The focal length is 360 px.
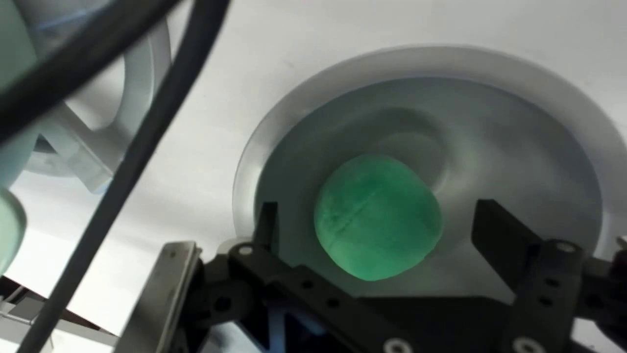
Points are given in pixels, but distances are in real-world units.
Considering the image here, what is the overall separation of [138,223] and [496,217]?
17.2cm

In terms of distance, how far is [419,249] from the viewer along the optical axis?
167 mm

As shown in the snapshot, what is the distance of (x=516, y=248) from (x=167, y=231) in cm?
16.3

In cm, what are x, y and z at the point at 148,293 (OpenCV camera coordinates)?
(-4.3, 3.1, 9.5)

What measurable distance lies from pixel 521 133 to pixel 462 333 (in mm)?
99

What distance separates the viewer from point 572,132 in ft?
0.423

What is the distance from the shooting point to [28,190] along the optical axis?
0.644ft

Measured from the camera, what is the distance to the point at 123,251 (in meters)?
0.205

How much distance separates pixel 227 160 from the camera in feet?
0.533

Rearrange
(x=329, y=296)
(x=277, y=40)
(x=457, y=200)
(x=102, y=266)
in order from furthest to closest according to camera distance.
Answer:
1. (x=102, y=266)
2. (x=457, y=200)
3. (x=277, y=40)
4. (x=329, y=296)

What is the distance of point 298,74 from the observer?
137 mm

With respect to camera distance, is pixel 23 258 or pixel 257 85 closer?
pixel 257 85

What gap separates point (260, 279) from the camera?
0.100 m

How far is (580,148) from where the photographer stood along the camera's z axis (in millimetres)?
132

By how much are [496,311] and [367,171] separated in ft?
0.288

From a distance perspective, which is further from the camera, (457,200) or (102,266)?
(102,266)

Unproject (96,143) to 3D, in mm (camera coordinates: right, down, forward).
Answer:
(-90, -14, 149)

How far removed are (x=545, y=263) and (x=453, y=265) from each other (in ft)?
0.329

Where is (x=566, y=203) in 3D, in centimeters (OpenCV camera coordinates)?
(10.6, 1.1, 15.0)

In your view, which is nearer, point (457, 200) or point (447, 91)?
point (447, 91)

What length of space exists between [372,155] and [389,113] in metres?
0.023

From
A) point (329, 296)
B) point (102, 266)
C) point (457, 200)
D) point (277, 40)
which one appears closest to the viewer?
point (329, 296)

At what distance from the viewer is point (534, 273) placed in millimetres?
95
